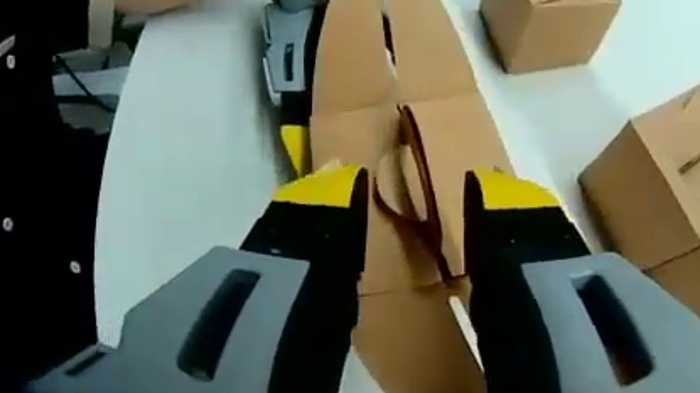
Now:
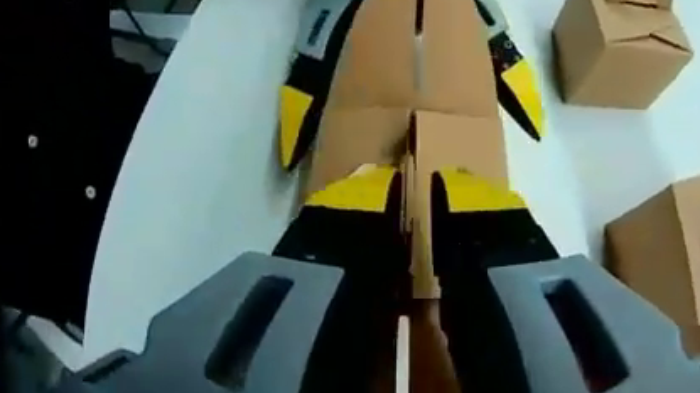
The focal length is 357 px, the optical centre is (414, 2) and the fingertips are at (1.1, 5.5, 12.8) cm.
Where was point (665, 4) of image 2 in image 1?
out of view
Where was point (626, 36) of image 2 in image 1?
out of view
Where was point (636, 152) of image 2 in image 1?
[588, 102]
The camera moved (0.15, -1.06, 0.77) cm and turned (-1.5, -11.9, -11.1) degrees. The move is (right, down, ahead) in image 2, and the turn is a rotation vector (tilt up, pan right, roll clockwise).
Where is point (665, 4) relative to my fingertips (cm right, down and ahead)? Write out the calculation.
Match in image 1: out of view, so can't triangulate
Estimated depth ≈ 25.2 cm
Right of the camera ≈ 21.5 cm
Down from the camera ≈ 0.1 cm
From the fingertips = (right, down, depth) − fingertips = (21.5, 0.1, 25.2) − (1.1, 5.5, 12.8) = (20.4, -5.4, 12.4) cm
Between the fingers? no
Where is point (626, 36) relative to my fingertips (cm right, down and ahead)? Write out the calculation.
Match in image 1: out of view, so can't triangulate
Estimated depth ≈ 23.2 cm
Right of the camera ≈ 15.8 cm
Down from the camera ≈ 2.5 cm
From the fingertips = (right, down, depth) − fingertips = (15.8, 2.5, 23.2) − (1.1, 5.5, 12.8) = (14.7, -3.0, 10.4) cm
Between the fingers? no
